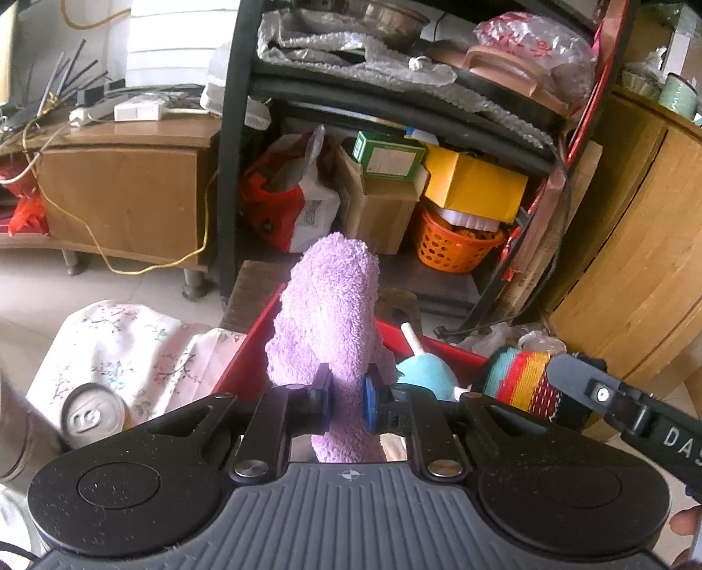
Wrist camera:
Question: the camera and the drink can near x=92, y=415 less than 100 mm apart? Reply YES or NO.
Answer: NO

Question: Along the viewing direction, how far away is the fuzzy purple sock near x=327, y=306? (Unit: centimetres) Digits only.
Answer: 13.6

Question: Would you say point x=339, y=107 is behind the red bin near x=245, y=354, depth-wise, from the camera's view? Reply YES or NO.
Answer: YES

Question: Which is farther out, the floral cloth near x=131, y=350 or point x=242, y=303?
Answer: point x=242, y=303

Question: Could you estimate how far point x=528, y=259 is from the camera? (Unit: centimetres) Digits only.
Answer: 53.7

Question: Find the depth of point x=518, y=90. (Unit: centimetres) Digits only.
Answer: 35.9

